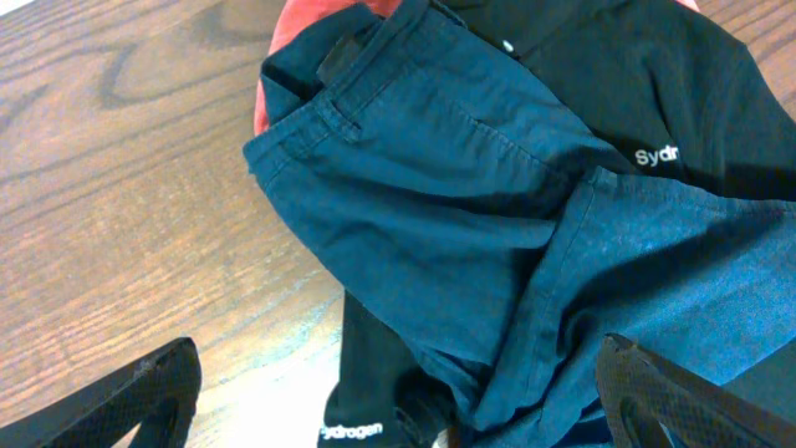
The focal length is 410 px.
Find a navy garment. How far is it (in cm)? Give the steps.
Pixel: (488, 224)
Opposite edges: (273, 124), (730, 378)
Size in pixels = sqrt((730 - 273)^2 + (378 - 124)^2) = 523 px
Actual size: about 34.3 cm
Distance from the camera = focal length * actual size / size in pixels = 410 * 34.3 / 523 = 26.9 cm
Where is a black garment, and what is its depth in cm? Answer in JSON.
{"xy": [639, 64], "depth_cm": 31.8}
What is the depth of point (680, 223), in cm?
26.8
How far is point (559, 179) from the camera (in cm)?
27.9
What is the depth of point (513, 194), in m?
0.28
